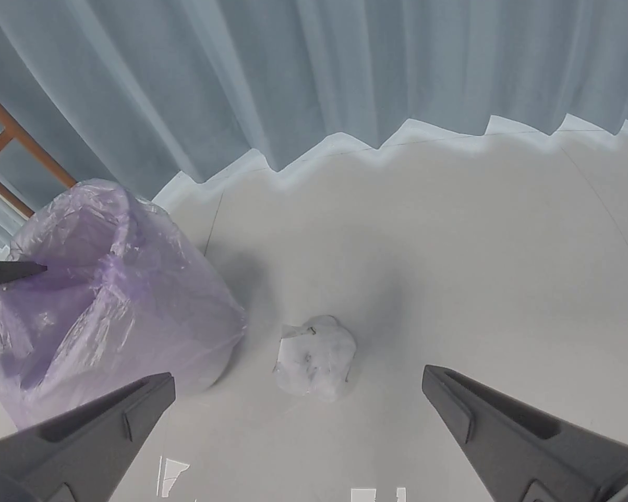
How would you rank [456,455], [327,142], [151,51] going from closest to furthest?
[456,455]
[151,51]
[327,142]

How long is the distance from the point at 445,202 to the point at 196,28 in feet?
1.837

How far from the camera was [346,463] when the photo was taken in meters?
0.269

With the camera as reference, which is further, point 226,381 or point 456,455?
point 226,381

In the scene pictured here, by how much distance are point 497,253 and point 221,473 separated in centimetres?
50.6

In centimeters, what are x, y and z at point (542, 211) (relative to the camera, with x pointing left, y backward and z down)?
(-40.0, -38.6, -6.6)

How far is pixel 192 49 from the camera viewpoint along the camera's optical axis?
41.0 centimetres

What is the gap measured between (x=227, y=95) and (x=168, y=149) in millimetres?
211

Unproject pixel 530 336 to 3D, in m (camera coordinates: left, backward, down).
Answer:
(-0.287, -0.291, 0.113)

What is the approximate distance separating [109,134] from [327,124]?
50.9 cm

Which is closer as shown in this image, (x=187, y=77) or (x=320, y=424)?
(x=320, y=424)

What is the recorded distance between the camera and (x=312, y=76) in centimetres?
46.7

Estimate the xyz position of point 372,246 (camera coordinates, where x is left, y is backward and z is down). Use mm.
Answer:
(-96, -437, -7)

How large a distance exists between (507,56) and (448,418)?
1.750ft

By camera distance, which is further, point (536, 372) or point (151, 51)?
point (151, 51)

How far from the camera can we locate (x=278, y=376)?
283mm

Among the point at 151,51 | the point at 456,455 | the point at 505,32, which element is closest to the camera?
the point at 456,455

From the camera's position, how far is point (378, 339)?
35.0cm

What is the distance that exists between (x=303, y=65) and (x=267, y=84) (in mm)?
86

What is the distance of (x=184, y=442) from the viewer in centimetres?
32.0

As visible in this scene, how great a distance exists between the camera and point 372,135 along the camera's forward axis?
0.509 meters

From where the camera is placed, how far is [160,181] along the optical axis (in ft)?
2.099

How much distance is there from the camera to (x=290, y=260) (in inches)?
18.09
